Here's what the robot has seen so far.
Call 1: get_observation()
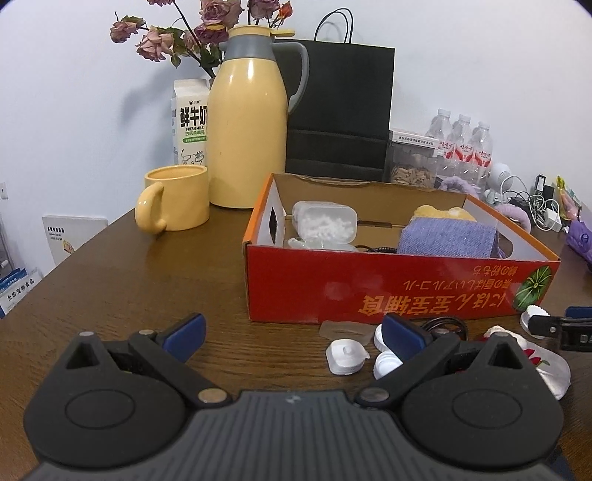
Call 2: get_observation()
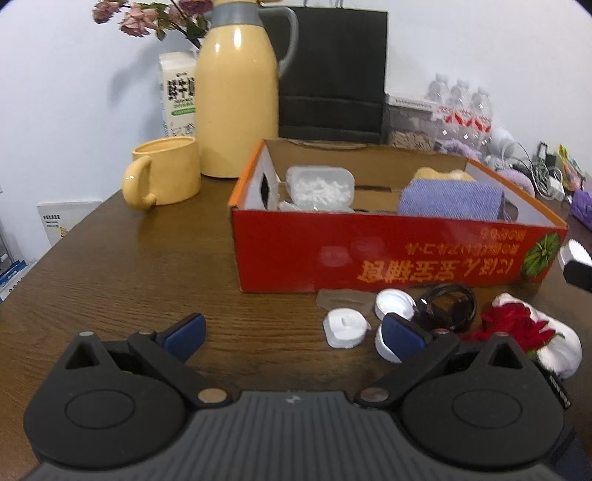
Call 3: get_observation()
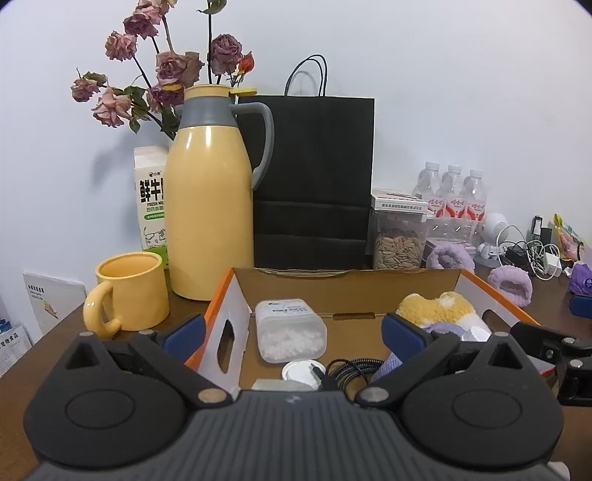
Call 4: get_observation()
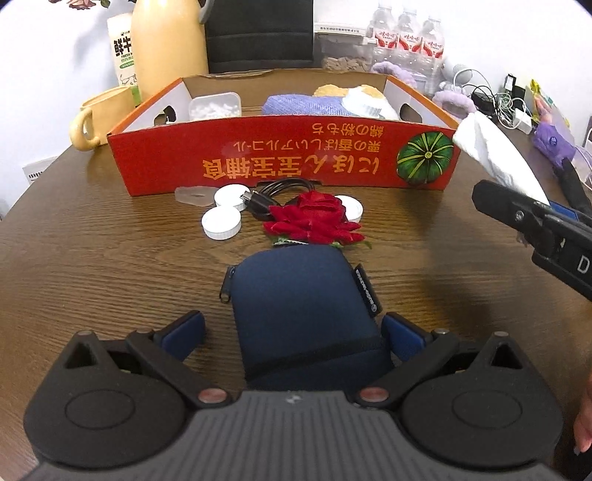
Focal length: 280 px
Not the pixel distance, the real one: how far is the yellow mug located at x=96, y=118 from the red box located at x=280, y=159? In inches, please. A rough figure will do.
Approx. 13 in

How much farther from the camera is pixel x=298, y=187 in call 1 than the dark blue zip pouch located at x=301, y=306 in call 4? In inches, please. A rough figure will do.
10 in

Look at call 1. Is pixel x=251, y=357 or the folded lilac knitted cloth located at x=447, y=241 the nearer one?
Pixel x=251, y=357

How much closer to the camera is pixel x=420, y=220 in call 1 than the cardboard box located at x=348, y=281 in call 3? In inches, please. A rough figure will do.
3 in

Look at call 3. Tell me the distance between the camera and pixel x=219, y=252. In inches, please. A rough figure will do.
Approx. 15 in

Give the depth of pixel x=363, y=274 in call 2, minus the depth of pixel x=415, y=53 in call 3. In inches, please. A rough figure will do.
-11 in

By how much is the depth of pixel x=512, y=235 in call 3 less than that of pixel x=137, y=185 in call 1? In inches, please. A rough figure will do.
5 in

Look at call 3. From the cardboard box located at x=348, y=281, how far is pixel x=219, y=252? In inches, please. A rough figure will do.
Approx. 7 in

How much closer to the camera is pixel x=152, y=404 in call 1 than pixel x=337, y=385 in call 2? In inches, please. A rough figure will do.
4 in

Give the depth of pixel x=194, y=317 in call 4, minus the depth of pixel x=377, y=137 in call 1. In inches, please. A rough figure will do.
-15 in

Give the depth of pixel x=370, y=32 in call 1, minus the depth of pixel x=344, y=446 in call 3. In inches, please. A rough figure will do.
18 in

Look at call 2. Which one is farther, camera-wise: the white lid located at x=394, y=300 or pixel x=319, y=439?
The white lid located at x=394, y=300

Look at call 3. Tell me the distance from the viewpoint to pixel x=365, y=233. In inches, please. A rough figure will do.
Approx. 20 in

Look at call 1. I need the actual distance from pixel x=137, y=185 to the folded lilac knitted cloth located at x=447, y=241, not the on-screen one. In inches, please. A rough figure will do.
Approx. 31 in

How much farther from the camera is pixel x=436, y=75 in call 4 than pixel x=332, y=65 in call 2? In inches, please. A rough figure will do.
3 in

